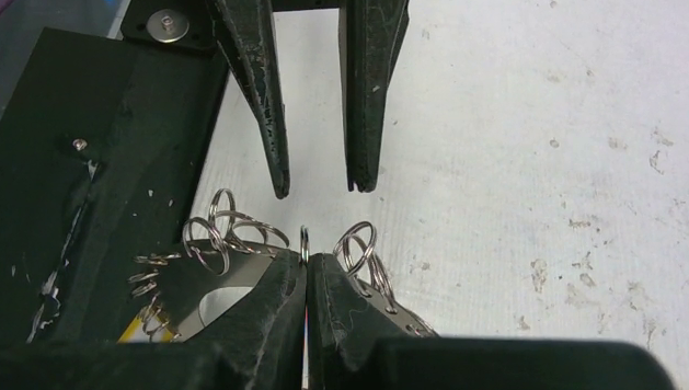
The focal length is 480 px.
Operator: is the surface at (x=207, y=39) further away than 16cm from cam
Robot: Yes.
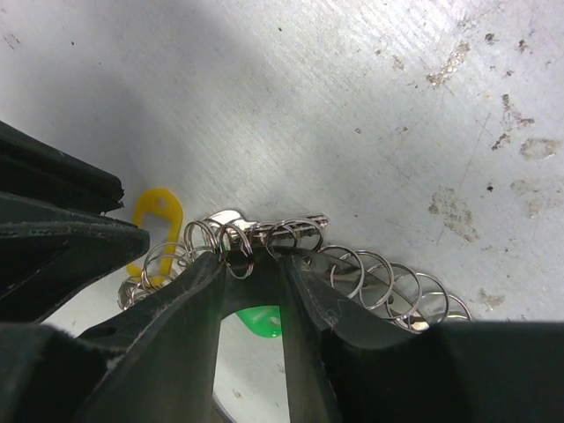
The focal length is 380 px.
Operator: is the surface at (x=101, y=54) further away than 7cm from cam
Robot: Yes.
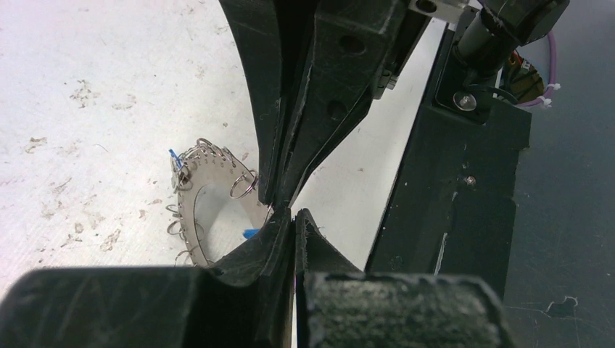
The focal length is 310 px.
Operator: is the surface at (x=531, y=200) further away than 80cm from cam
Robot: No.
